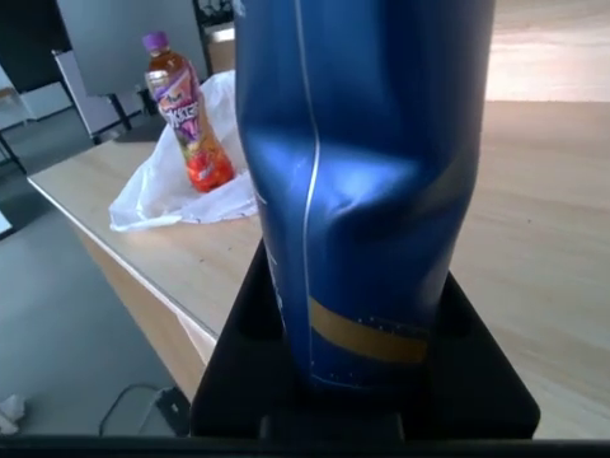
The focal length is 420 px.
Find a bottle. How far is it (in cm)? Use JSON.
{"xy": [172, 76], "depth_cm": 53.4}
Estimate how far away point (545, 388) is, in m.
0.24
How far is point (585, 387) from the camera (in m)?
0.24
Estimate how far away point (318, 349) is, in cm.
6.7
